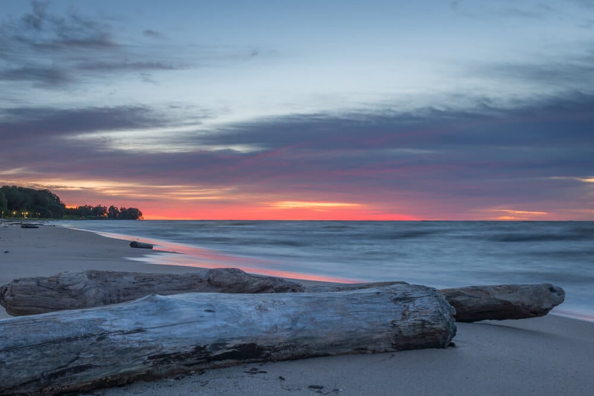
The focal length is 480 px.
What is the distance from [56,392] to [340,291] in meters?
2.09

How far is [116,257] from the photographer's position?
428 inches

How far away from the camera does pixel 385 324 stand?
3.18 meters

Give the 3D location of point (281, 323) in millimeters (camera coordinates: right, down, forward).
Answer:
(-94, 778, 2967)

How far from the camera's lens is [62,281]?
3770mm

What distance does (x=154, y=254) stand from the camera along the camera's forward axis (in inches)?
530

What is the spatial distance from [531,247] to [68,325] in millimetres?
22459

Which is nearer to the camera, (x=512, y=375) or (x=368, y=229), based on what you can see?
(x=512, y=375)

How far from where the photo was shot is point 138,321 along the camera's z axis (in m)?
2.65

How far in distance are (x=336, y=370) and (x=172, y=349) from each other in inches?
38.6

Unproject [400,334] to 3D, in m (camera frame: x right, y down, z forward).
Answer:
(0.69, 0.91, 3.22)

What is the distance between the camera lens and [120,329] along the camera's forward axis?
2570 mm

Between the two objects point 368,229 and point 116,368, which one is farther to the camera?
point 368,229

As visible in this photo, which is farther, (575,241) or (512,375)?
(575,241)

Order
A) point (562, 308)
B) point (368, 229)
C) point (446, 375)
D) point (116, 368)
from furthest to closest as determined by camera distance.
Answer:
point (368, 229), point (562, 308), point (446, 375), point (116, 368)

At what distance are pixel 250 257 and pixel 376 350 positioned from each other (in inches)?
479

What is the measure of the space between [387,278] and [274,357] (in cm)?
748

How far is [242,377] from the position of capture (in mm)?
2705

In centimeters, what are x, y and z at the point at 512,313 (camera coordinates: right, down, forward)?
(191, 103, 425)

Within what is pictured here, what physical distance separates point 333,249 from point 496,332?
17.3 m

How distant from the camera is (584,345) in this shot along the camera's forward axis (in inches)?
159

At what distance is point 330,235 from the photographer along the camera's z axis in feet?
115

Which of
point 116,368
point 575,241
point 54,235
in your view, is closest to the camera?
point 116,368
